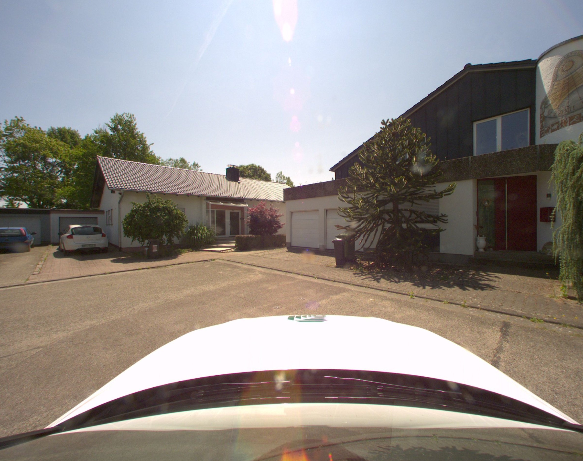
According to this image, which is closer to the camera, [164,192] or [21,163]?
[164,192]

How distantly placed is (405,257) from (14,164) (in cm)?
5453

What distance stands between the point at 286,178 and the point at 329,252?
47.7 meters

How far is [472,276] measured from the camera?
6.01m

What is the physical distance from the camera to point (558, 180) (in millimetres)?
4282

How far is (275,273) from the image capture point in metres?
7.64

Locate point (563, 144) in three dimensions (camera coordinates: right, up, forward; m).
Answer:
(5.44, 1.70, 4.42)

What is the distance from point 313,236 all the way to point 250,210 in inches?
223

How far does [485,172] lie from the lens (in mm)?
7288

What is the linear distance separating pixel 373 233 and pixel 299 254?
3.59 meters

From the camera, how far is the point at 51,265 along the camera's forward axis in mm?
9993

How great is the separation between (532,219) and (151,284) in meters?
11.9

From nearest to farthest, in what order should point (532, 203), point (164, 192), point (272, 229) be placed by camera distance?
1. point (532, 203)
2. point (164, 192)
3. point (272, 229)

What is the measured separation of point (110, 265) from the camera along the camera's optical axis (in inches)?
392

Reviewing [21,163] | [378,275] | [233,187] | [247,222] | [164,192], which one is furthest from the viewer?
[21,163]

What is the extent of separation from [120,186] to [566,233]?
1771 cm

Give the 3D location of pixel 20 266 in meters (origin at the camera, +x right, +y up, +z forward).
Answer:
(-10.80, -1.40, 10.08)

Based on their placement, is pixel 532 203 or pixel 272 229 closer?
pixel 532 203

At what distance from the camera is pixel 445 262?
8213 mm

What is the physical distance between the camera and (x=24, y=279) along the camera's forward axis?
7.54 meters

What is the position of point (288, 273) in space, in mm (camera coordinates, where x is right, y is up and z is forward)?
(-72, -1347, 7569)

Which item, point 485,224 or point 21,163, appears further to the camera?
point 21,163

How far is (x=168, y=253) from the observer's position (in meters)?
12.4
